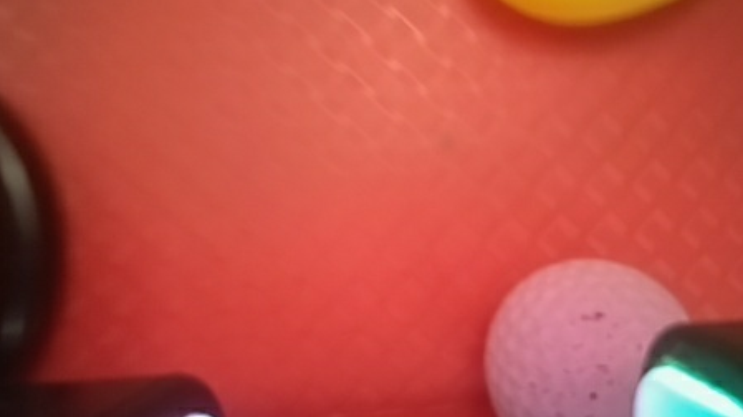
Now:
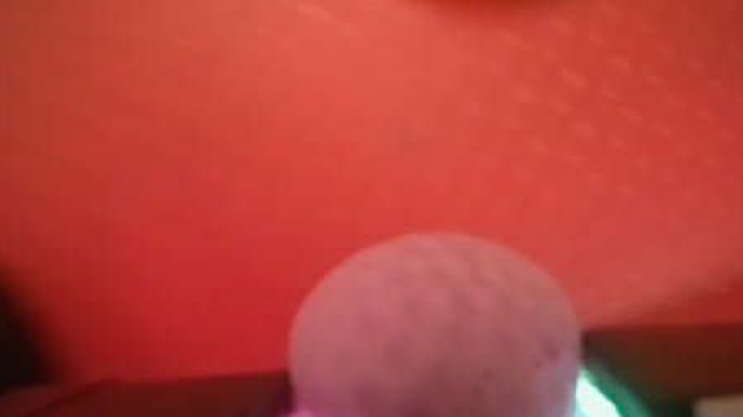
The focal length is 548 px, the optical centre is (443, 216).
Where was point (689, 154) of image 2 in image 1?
[713, 222]
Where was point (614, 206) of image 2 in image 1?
[631, 252]
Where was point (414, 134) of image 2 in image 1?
[455, 137]
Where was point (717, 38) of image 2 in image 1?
out of view
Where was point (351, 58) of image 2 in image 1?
[417, 60]
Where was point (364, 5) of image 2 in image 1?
[439, 20]
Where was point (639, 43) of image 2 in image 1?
[678, 107]
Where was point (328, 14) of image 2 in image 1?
[407, 20]
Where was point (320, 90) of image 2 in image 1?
[383, 79]
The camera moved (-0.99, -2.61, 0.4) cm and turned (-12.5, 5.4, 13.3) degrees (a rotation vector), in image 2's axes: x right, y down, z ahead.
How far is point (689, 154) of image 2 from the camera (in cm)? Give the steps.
In image 1: (713, 222)
Lens distortion: small
Without the rotation = (713, 222) rotated by (12.5, -5.4, -13.3) degrees = (640, 47)
Disparity in y = 47 - 154 = -107 px
Pixels from centre = 47 - 216 = -169 px
Depth = (focal length * move down - pixels from centre * move ahead) / disparity = (548 * (-2.61) - (-169) * 0.4) / (-107) = (-1430.28 - (-67.6)) / (-107) = -1362.68 / (-107) = 12.7 cm
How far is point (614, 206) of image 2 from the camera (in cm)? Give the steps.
In image 1: (631, 252)
Lens distortion: small
Without the rotation = (631, 252) rotated by (12.5, -5.4, -13.3) degrees = (567, 95)
Disparity in y = 95 - 206 = -111 px
Pixels from centre = 95 - 216 = -121 px
Depth = (focal length * move down - pixels from centre * move ahead) / disparity = (548 * (-2.61) - (-121) * 0.4) / (-111) = (-1430.28 - (-48.4)) / (-111) = -1381.88 / (-111) = 12.4 cm
